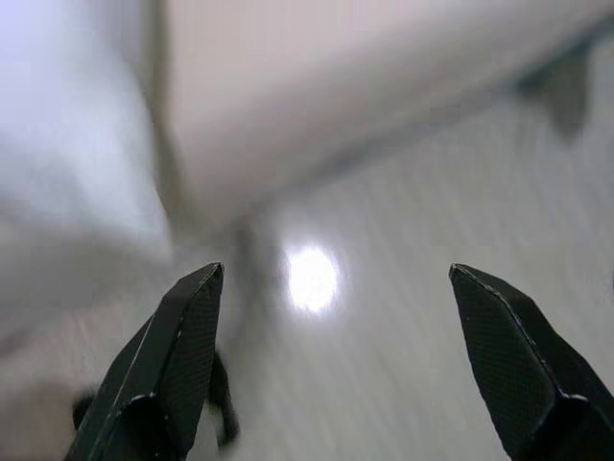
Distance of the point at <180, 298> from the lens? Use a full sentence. The point at <180, 298> lies at roughly 85 mm from the camera.
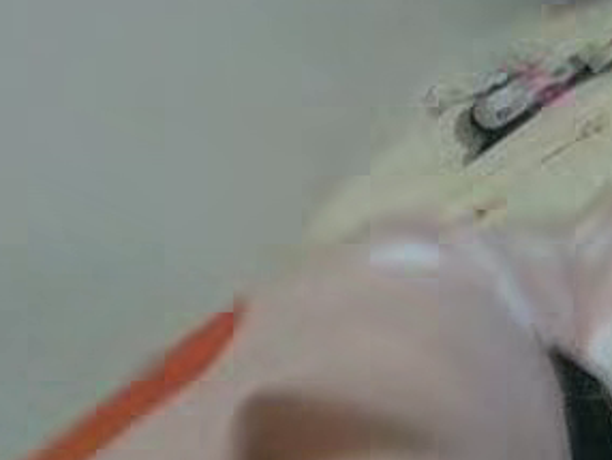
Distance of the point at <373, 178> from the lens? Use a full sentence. The point at <373, 178> lies at roughly 962 mm from the camera.
